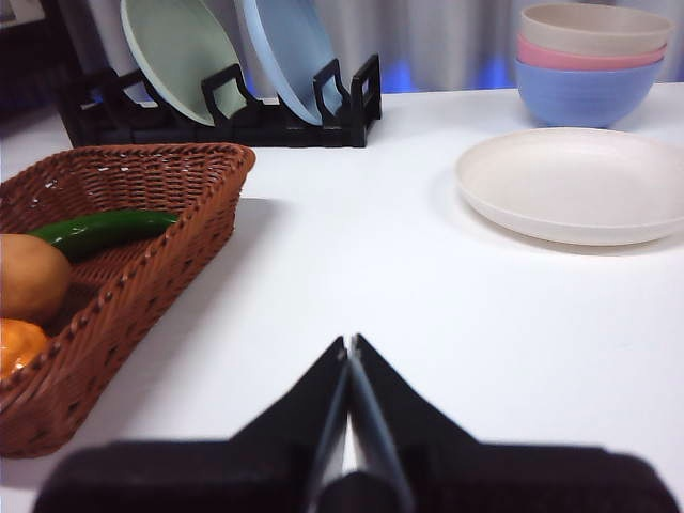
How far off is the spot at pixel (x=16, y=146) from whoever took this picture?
70.8 cm
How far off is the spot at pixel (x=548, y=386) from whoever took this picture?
25.3 cm
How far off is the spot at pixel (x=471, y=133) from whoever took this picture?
58.9 cm
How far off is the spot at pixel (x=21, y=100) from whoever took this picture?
88.2 cm
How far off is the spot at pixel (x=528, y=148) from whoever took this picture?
48.7 cm
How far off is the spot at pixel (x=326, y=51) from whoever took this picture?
66.5 cm
